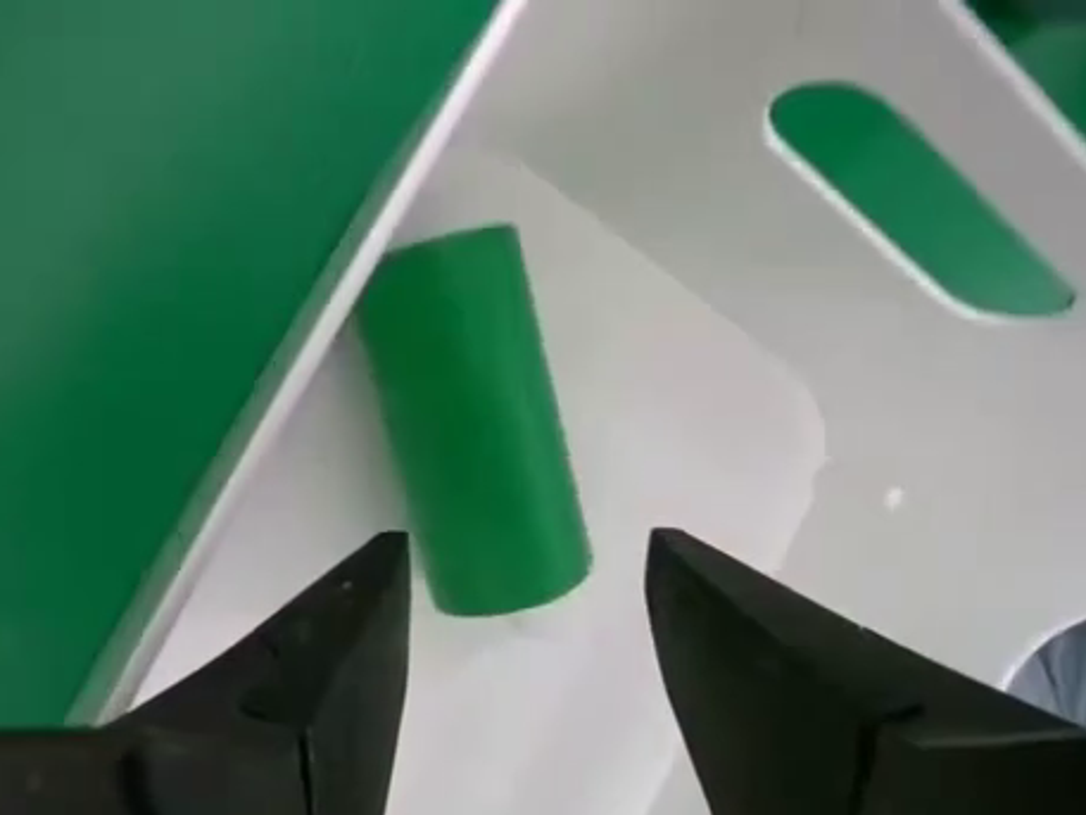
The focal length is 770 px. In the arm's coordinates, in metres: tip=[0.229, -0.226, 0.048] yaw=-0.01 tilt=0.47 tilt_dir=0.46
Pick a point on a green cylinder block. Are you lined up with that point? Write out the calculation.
Green cylinder block: at (476, 417)
Spot straight below the gripper: (436, 520)
Gap right in the image: about 0.006 m
Gap up in the image: about 0.018 m
Image right, in the arm's axes = (cos(yaw), sin(yaw)) = (cos(-0.01), sin(-0.01)) = (1.000, -0.010)
Image up, in the arm's axes = (-sin(yaw), cos(yaw)) = (0.010, 1.000)
Move = gap right * image right + gap up * image up = 0.006 * (1.000, -0.010) + 0.018 * (0.010, 1.000) = (0.006, 0.018) m
Target = tip + move = (0.229, -0.226) + (0.006, 0.018) = (0.235, -0.208) m
Distance to move = sqrt(0.006^2 + 0.018^2) = 0.019 m
Lined up (within 0.02 m)? 0.019 < 0.02, so yes
